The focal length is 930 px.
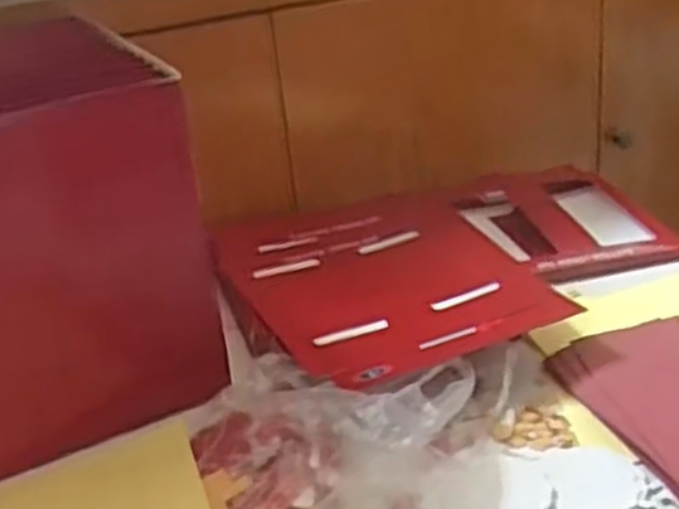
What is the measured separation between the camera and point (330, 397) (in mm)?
600

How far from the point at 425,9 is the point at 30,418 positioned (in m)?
0.585

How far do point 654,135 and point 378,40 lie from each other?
0.542 m

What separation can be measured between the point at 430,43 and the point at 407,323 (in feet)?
1.348

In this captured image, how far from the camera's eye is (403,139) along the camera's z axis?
1.001 metres

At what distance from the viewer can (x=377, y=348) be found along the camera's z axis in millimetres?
660

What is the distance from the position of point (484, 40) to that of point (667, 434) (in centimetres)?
55.4

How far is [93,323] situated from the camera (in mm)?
627

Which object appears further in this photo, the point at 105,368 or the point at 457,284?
the point at 457,284

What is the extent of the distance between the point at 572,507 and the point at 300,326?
0.810ft

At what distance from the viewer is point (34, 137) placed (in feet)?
1.939

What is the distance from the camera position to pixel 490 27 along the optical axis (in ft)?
3.326

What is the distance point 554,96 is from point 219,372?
570 mm

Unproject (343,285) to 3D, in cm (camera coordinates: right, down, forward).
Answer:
(0.4, 2.6, 76.5)

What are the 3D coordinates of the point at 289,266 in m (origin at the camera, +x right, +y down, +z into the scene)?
(-0.043, 0.011, 0.807)

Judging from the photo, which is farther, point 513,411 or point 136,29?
point 136,29

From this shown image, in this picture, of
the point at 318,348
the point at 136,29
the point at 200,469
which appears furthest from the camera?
the point at 136,29

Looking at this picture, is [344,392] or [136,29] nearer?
[344,392]

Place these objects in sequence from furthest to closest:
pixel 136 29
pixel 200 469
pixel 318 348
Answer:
pixel 136 29 > pixel 318 348 > pixel 200 469

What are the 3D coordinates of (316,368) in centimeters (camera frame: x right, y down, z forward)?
(-1.5, 7.9, 63.9)

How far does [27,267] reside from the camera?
0.608 metres

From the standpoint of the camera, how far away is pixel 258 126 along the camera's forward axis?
34.84 inches

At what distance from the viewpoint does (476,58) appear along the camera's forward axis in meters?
1.019
